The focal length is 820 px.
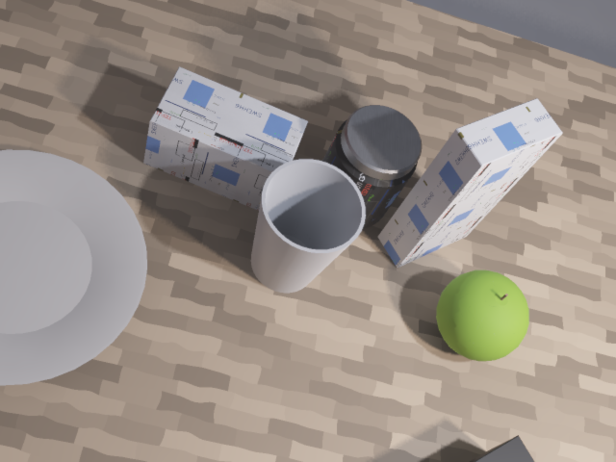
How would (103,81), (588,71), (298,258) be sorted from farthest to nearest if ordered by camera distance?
1. (588,71)
2. (103,81)
3. (298,258)

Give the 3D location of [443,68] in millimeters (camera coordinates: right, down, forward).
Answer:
(154, -184, 928)

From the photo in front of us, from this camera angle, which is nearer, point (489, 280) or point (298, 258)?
point (298, 258)

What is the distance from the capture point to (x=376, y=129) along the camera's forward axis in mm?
724

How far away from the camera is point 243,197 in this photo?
0.768 metres

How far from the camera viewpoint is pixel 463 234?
2.660 feet

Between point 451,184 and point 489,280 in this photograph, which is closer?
point 451,184

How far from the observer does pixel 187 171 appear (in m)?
0.760

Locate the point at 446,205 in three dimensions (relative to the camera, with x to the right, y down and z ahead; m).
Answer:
(0.116, -0.021, 0.685)

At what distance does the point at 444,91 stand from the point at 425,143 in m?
0.079

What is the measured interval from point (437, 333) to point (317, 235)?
148mm

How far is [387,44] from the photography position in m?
0.923

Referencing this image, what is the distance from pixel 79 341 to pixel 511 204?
0.463 meters

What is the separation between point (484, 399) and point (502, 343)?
69 millimetres

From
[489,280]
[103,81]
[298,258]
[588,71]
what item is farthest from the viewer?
[588,71]

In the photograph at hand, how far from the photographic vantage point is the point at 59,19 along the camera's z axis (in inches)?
32.40

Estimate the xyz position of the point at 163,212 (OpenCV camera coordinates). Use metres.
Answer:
(-0.134, -0.017, 0.753)

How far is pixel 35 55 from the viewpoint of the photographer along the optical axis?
796 millimetres

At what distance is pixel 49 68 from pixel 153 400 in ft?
1.131

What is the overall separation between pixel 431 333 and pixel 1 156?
0.423m

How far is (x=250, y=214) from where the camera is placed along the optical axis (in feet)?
2.546

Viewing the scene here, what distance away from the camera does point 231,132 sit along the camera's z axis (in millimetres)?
726
